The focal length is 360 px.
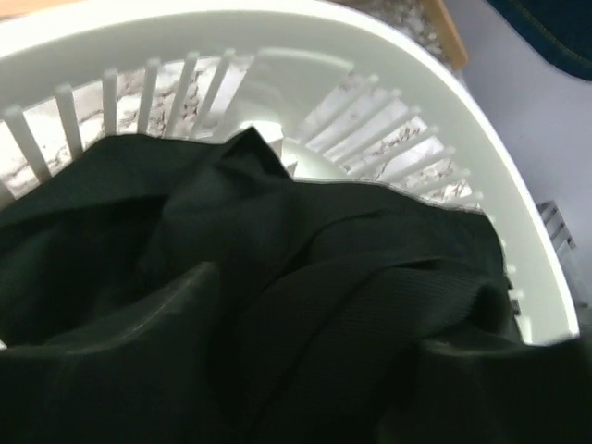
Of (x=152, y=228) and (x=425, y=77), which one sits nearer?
(x=152, y=228)

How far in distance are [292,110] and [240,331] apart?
21.1 cm

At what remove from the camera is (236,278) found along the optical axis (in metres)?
0.140

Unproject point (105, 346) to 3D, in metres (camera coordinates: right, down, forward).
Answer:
(-0.038, 0.024, 0.071)

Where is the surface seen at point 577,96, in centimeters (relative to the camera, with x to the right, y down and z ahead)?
(39.9, -18.5, 51.1)

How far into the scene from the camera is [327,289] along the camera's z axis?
106 mm

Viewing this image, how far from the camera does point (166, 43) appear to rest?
171 mm

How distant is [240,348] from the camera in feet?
0.383

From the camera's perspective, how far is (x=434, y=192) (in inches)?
12.58

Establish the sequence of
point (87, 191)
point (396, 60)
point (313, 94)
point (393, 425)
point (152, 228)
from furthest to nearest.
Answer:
point (313, 94)
point (396, 60)
point (152, 228)
point (87, 191)
point (393, 425)

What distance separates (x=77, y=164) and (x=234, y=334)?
0.401 ft

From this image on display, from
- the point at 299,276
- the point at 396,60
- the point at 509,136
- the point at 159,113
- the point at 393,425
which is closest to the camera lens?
the point at 393,425

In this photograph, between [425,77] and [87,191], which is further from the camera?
[425,77]

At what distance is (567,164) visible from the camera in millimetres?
560

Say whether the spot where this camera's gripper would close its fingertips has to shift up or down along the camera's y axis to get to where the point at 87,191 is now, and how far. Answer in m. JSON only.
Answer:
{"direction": "up", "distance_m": 0.035}

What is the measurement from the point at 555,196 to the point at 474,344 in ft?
2.173

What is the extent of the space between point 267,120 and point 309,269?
20.6 cm

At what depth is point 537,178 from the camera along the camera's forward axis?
0.600 m

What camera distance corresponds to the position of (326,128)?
12.29 inches

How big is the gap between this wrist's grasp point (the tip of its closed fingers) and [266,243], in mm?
15

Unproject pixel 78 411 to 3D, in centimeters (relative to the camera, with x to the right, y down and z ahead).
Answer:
(-3.8, 3.2, 6.2)

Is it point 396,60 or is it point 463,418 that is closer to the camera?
point 463,418

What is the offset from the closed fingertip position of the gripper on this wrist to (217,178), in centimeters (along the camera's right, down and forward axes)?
(-3.2, -4.1, 2.3)

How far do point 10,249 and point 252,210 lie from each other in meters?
0.103

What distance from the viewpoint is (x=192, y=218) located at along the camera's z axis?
15.8cm

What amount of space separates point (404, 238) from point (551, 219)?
60.4 cm

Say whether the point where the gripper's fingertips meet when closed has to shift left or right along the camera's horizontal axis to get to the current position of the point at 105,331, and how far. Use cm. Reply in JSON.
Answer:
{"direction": "left", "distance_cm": 3.7}
